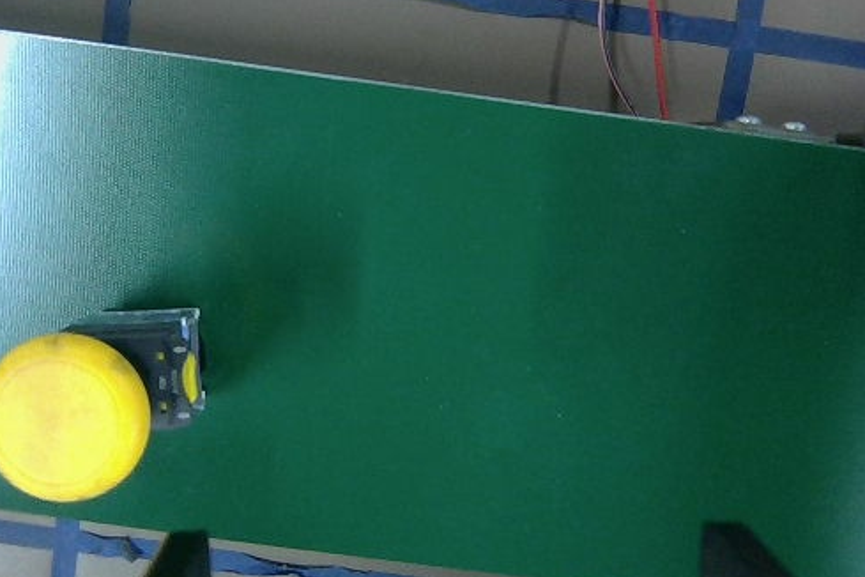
How far to the left or right of where the gripper is pointing is the yellow button at [62, 415]?
(1) 93 mm left
(2) 93 mm right
-> (1)
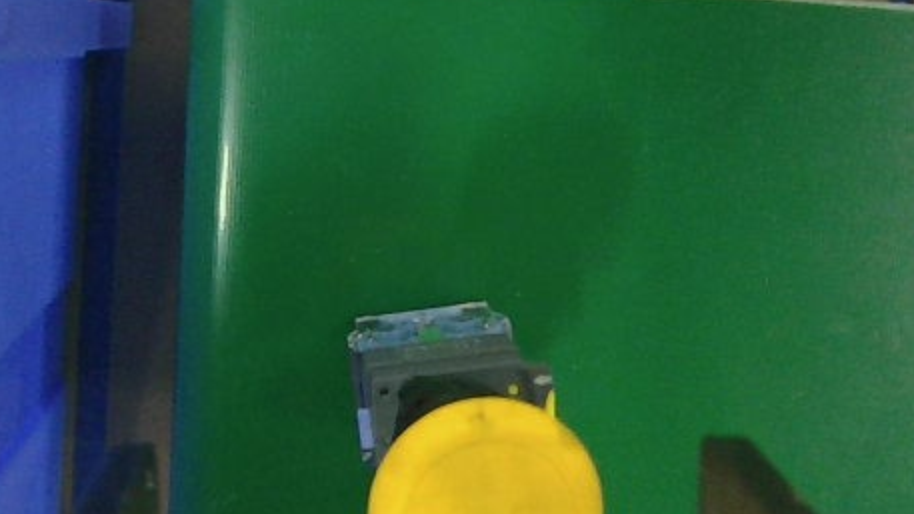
How far to the left or right of where the gripper is pointing is the yellow button at [479, 491]? Give it in mm. No need to be exact.
-> 10 mm right
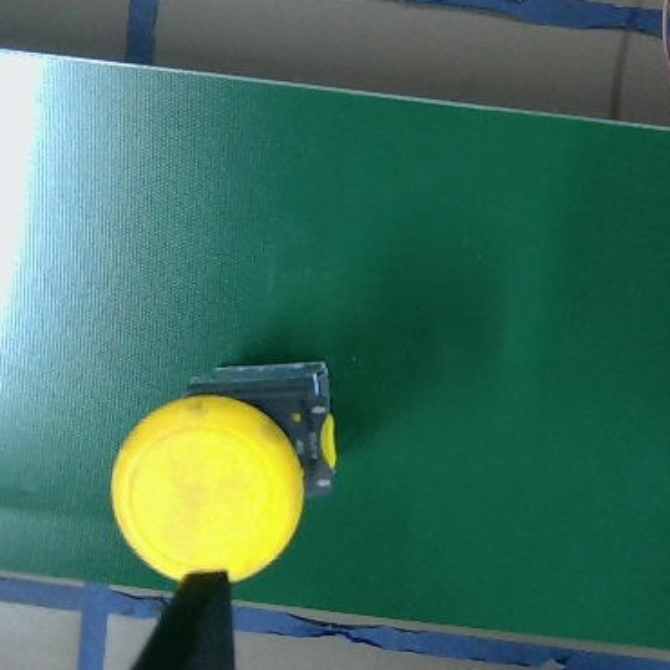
How far to the left or right of where the gripper is pointing is the yellow button at [209, 491]?
(1) 59 mm left
(2) 59 mm right
-> (1)
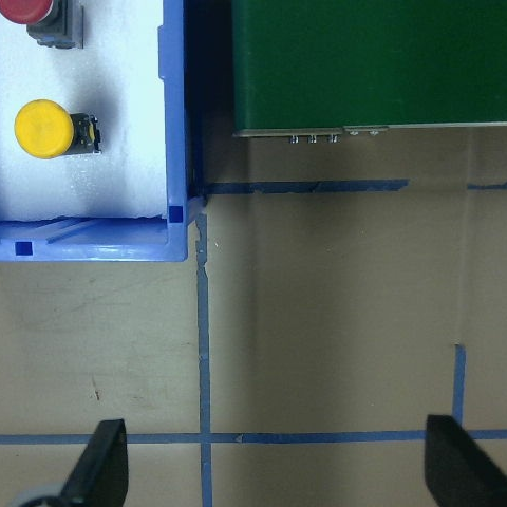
How far to the left or right of where the gripper is pointing is the yellow button at [40, 129]?
(1) 140 mm left
(2) 140 mm right
-> (1)
